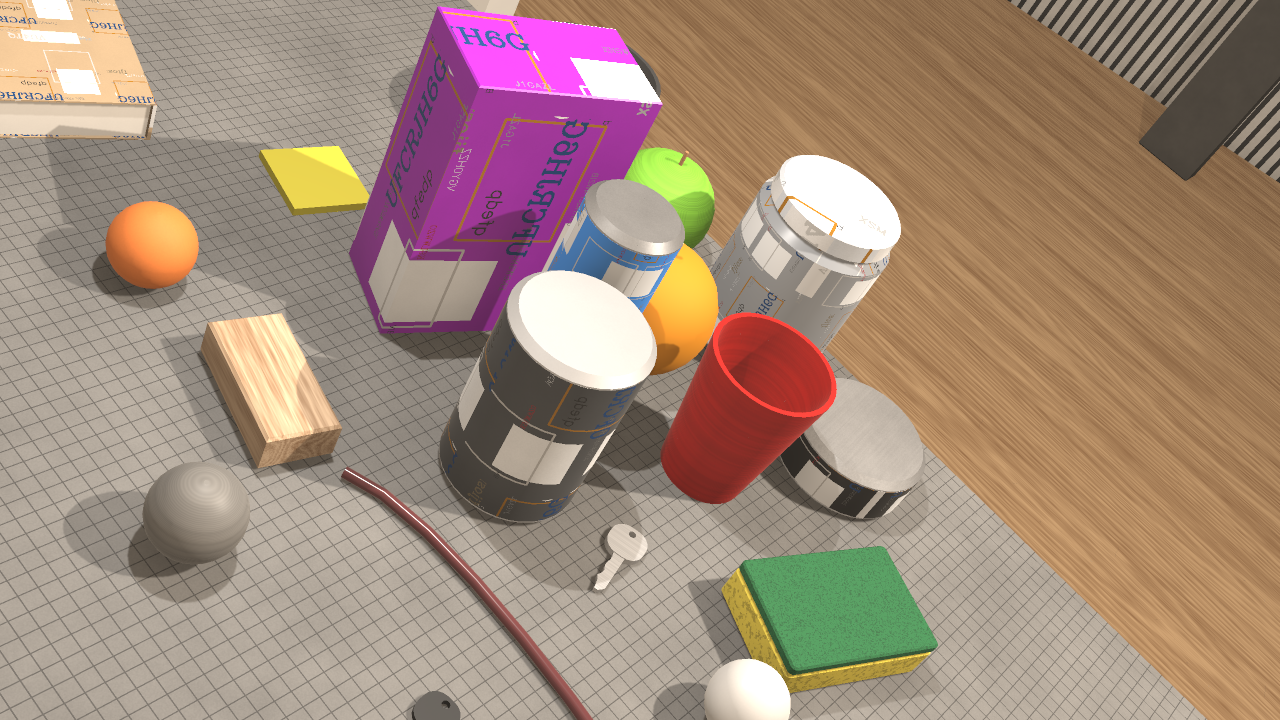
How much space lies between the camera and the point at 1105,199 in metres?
3.267

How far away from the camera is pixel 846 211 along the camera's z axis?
0.729m

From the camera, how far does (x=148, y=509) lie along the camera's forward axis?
20.52 inches

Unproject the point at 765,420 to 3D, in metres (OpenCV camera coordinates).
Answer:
(0.063, 0.030, 0.637)

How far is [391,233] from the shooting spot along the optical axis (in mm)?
663

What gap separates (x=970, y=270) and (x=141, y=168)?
226.6 centimetres

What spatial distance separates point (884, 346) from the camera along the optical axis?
2406 millimetres

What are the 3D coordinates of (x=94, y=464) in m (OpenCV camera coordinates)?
(-0.238, 0.046, 0.557)

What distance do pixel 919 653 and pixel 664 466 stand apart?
0.165 meters

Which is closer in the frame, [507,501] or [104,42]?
[507,501]

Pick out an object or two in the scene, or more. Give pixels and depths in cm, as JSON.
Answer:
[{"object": "sponge", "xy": [828, 617], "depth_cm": 63.7}, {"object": "ball", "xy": [196, 513], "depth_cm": 51.6}]

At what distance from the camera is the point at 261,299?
663 millimetres

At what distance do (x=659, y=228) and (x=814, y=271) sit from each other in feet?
0.455

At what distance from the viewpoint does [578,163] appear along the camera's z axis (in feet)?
2.102

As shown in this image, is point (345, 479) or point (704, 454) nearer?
point (345, 479)

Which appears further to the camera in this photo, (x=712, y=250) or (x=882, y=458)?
(x=712, y=250)

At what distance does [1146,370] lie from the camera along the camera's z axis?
2755 mm

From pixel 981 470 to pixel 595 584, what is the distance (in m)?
1.763
